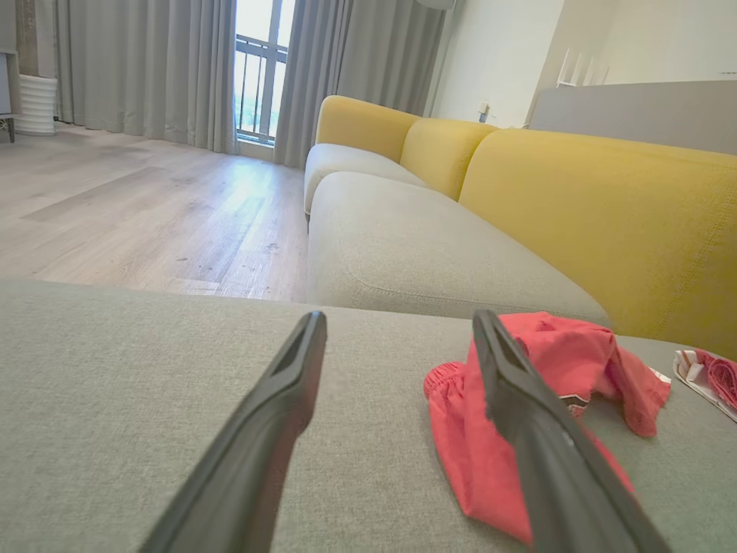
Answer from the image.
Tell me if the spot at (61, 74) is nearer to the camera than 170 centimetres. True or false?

false

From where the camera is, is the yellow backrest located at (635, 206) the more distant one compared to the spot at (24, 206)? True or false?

false

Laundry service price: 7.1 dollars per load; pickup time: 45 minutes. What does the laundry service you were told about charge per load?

The laundry service charges 7.1 dollars per load.

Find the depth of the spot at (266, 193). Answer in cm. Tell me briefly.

The depth of the spot at (266, 193) is 239 centimetres.

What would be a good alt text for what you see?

A robot gripper reaches over a sofa with crumpled red fabric lying on its seat in a bright room.

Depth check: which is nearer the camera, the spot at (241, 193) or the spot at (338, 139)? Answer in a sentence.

From the camera's viewpoint, the closer of the spot at (241, 193) and the spot at (338, 139) is the spot at (241, 193).

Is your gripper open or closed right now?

My gripper is open.

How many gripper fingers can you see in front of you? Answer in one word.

Two

